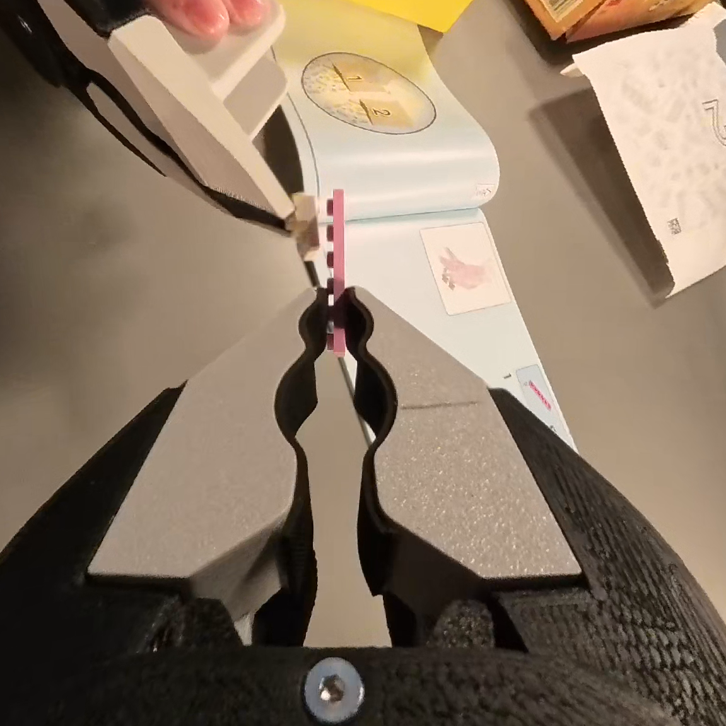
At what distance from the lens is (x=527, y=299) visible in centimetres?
32.3

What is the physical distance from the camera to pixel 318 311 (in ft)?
0.398

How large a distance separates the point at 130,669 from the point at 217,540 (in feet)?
0.061

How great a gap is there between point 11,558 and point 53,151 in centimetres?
22.6

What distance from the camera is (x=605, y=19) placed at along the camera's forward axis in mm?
419

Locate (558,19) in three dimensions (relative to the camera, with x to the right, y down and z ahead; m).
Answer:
(0.154, -0.274, 0.397)

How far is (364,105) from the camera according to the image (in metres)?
0.296

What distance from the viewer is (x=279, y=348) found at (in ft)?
0.349

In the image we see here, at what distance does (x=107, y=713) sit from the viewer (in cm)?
4.9

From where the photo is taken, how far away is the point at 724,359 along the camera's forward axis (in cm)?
38.9

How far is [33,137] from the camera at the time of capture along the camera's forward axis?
223 millimetres

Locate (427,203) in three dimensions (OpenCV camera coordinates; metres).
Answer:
(0.038, -0.096, 0.299)

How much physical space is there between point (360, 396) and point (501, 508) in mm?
44

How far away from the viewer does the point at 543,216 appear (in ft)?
1.156

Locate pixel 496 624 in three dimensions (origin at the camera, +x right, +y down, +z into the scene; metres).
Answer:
(0.016, 0.031, 0.063)

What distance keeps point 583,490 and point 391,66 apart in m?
0.335
